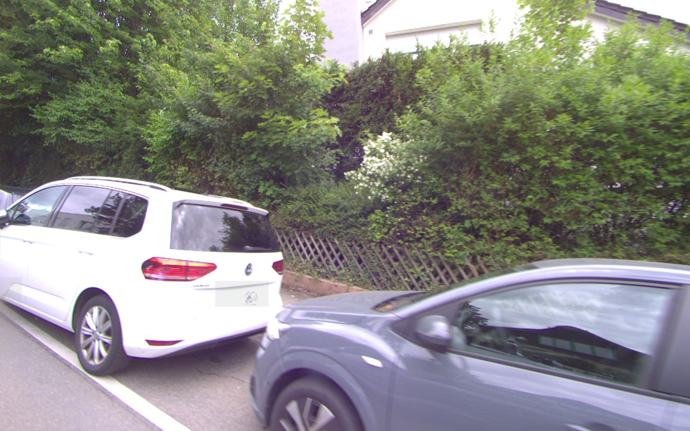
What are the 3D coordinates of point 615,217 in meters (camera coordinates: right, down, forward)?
(3.42, -0.09, 4.51)

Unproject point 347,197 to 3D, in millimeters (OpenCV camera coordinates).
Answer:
(20, -523, 6955)

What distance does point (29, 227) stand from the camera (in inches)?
149

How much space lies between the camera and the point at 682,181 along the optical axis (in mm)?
3881

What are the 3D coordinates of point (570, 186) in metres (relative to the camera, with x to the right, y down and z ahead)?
(2.78, -0.46, 4.41)

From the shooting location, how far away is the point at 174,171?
361 inches

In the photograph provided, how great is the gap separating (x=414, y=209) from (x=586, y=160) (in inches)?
94.0

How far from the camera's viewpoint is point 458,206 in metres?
5.72

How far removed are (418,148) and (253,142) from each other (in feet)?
12.0

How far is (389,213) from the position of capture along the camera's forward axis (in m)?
5.90

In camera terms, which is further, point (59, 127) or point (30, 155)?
point (30, 155)

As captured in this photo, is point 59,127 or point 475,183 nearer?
point 475,183

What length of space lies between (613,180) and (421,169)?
2569 mm

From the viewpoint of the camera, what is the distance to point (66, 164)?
40.7 feet

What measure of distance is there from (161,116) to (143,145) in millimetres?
982

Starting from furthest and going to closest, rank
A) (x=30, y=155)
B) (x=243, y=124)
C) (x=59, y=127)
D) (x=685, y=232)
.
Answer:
(x=30, y=155) → (x=59, y=127) → (x=243, y=124) → (x=685, y=232)

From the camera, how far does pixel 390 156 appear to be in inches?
256

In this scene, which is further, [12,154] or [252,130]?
[12,154]

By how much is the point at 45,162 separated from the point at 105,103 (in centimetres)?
457

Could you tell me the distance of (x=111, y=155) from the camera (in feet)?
35.2

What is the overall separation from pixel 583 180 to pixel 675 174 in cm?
91

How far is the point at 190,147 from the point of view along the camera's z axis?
8.52 m

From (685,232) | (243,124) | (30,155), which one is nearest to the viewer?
(685,232)
